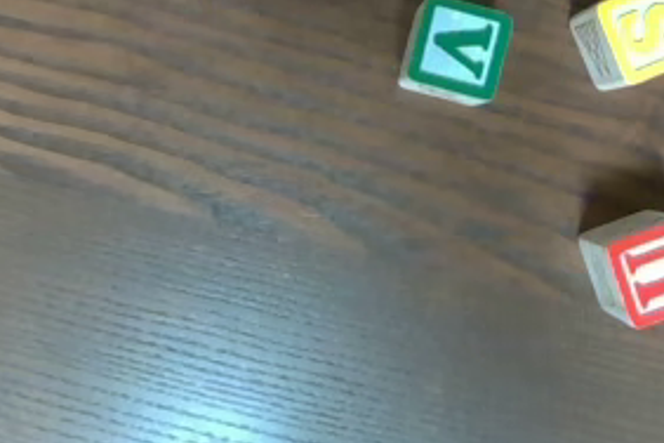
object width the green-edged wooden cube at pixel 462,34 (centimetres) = 3.2
